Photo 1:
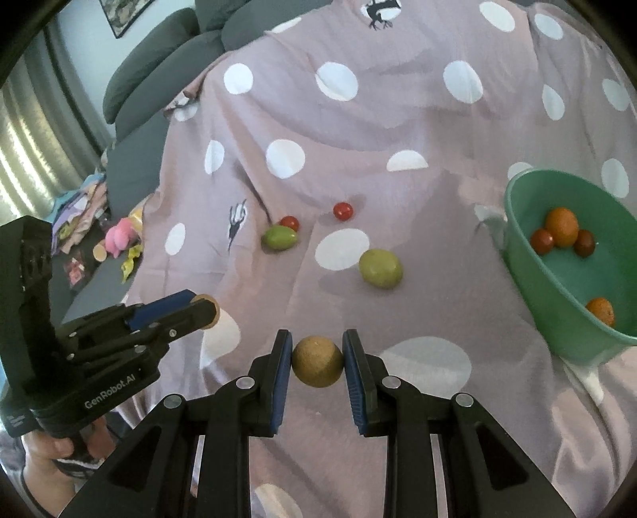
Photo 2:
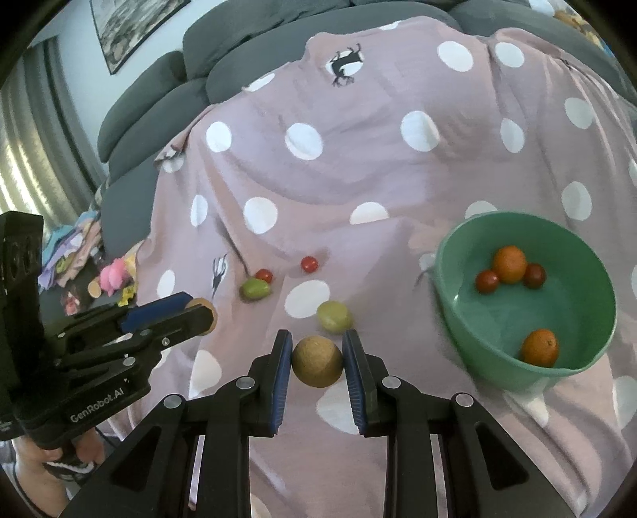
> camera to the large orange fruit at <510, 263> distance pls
0.219 meters
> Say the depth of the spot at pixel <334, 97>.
0.335 meters
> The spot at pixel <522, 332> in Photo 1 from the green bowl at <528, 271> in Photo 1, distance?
0.042 meters
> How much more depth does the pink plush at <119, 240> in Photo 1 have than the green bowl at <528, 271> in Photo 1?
0.442 meters
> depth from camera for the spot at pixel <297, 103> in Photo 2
0.355 meters
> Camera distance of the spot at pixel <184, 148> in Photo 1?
0.433 meters
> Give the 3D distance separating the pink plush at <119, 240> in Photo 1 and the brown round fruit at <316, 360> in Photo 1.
0.768 meters
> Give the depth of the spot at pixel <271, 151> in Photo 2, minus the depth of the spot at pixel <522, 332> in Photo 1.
0.283 meters
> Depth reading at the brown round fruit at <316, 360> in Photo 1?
0.106 meters
